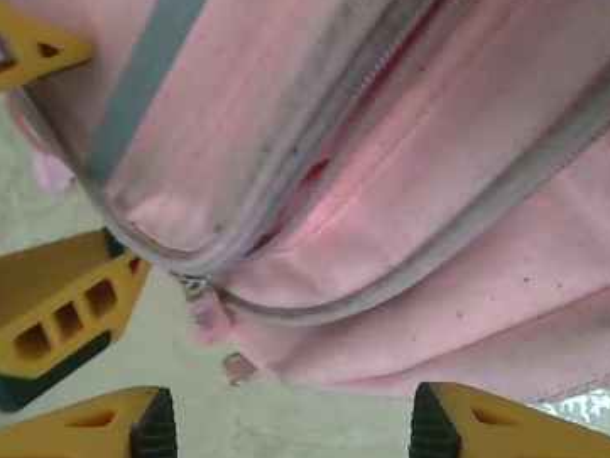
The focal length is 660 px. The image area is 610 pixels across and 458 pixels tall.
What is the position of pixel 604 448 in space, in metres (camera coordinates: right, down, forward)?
(0.033, 0.024, 0.074)

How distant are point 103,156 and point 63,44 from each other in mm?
31

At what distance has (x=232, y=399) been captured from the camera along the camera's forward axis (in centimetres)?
31.9

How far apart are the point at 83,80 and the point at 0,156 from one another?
0.253 m

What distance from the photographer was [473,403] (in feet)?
0.282

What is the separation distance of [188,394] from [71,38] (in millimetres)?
217

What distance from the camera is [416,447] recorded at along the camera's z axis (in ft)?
0.312

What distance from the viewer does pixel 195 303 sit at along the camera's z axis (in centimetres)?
19.9

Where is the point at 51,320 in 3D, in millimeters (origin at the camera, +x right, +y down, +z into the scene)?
(-71, 25, 186)

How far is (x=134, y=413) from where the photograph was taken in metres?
0.082

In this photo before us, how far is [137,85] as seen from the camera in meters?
0.159

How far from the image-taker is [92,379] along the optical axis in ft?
1.261

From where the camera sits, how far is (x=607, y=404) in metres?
0.216

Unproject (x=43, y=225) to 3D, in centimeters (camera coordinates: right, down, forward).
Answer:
(-15.1, -0.2, 37.9)

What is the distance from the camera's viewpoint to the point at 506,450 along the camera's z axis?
74 mm
